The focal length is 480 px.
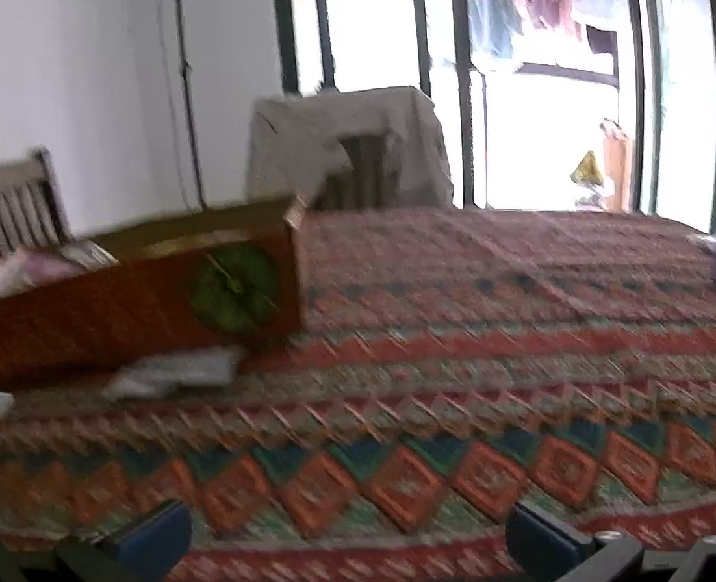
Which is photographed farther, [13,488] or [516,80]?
[516,80]

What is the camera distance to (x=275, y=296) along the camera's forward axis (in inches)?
11.49

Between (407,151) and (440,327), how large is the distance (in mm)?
924

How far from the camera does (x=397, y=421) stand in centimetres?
23.1

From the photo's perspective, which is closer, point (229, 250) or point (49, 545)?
point (49, 545)

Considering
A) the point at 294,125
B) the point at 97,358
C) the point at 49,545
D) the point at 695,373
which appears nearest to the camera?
the point at 49,545

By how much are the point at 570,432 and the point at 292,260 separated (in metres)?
0.182

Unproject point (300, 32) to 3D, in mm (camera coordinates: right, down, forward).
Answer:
(-236, -1138, 1871)

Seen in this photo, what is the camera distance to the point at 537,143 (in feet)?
11.338

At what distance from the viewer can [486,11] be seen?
85.85 inches

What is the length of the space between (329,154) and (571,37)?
9.322 ft

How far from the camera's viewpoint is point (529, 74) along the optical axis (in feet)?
10.711

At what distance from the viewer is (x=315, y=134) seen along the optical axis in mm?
1199

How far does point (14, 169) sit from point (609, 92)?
4024 millimetres

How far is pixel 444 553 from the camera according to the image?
152 mm

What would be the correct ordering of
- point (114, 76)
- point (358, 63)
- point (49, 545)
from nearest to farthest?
point (49, 545) → point (114, 76) → point (358, 63)

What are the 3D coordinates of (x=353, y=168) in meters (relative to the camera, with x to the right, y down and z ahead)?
(-0.012, -0.319, 1.226)

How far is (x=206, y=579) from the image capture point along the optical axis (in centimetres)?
14.6

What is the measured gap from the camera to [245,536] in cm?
16.6

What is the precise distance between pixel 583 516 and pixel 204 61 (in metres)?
2.036

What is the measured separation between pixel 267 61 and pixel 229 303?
1.853 metres

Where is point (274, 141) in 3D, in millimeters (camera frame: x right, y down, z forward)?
(-212, -395, 1209)
